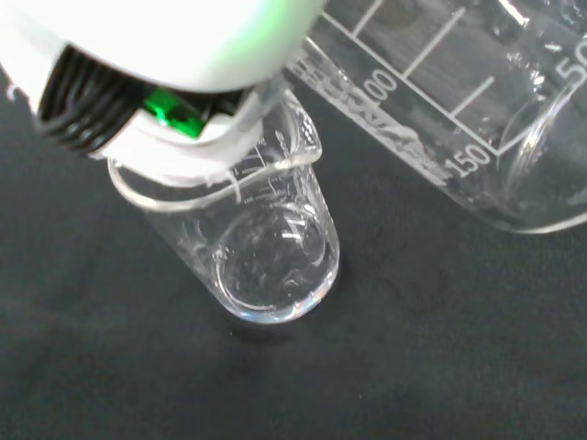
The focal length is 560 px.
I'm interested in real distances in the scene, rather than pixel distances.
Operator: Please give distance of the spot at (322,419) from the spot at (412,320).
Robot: 0.056 m
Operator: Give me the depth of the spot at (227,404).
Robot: 0.240 m
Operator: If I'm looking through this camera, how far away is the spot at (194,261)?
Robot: 0.211 m
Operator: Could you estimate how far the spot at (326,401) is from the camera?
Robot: 0.231 m
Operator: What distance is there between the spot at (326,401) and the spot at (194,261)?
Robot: 0.080 m
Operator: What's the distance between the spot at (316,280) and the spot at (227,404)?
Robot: 0.065 m
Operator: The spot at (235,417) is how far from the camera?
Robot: 0.236 m
